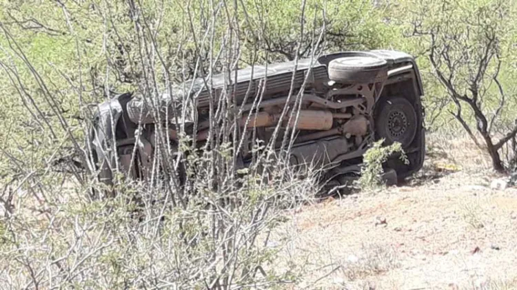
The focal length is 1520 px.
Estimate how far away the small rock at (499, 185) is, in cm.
2561.7
